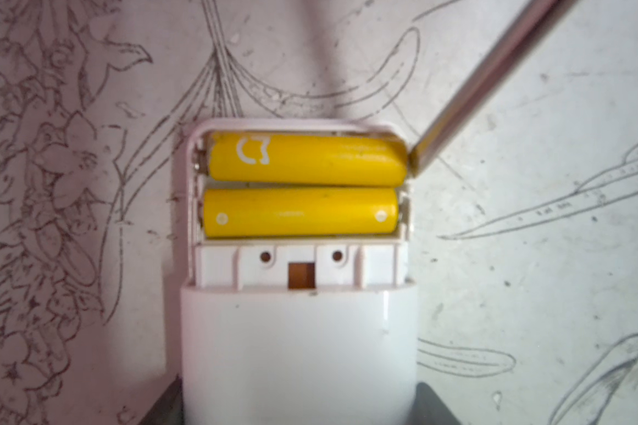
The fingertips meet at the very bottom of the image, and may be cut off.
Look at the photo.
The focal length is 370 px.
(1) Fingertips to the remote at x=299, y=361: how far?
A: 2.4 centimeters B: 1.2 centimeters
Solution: A
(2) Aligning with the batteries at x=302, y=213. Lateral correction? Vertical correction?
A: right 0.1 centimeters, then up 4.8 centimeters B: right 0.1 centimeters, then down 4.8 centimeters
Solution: A
